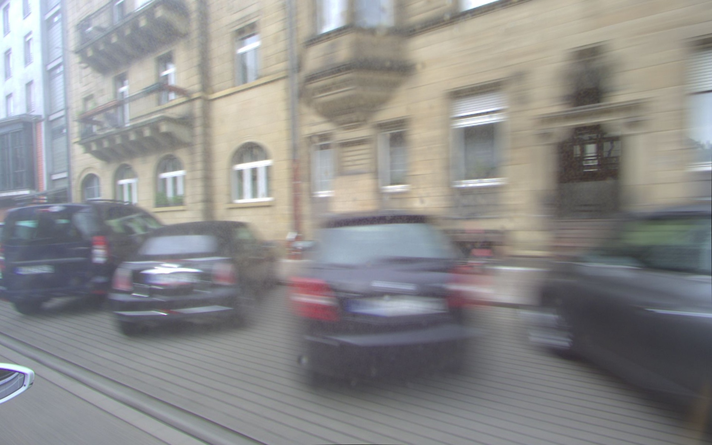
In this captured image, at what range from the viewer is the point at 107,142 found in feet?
47.1

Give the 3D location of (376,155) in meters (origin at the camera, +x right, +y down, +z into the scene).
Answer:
(0.52, -1.86, 9.50)

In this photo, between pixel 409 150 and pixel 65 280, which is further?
pixel 409 150

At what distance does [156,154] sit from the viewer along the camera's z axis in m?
14.2

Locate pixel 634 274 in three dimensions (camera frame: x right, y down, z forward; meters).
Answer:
(2.01, 0.31, 2.63)

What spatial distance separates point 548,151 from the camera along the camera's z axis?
24.4ft

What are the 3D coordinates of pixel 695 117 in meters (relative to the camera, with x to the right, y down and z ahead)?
(5.78, -1.83, 6.20)

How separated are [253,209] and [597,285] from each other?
1051 centimetres

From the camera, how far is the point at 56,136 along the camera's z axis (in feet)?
68.9

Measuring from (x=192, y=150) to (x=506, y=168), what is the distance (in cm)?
1051

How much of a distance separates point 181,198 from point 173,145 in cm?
187

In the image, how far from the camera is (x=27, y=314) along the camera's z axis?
19.8 feet

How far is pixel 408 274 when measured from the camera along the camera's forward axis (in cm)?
276

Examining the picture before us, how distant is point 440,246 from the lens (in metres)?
3.16

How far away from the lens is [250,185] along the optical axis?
1236 cm

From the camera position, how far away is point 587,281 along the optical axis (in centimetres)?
303

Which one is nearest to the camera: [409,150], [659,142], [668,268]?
[668,268]

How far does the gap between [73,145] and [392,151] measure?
1832 cm

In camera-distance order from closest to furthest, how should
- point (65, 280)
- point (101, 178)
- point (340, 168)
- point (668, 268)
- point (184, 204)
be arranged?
point (668, 268) < point (65, 280) < point (340, 168) < point (184, 204) < point (101, 178)

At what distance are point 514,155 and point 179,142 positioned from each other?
11.5 m

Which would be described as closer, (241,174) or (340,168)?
(340,168)

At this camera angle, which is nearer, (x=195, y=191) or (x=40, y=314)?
(x=40, y=314)

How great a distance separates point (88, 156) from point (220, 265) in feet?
59.9
